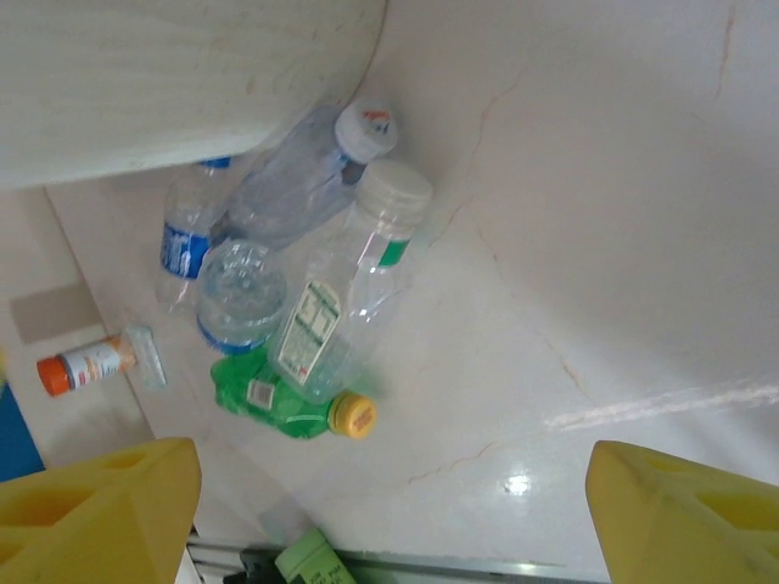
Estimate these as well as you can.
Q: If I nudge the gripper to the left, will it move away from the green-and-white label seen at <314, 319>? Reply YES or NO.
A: NO
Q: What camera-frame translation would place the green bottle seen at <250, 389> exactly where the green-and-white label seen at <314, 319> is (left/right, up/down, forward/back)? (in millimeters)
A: 62 millimetres to the right, 59 millimetres up and 79 millimetres back
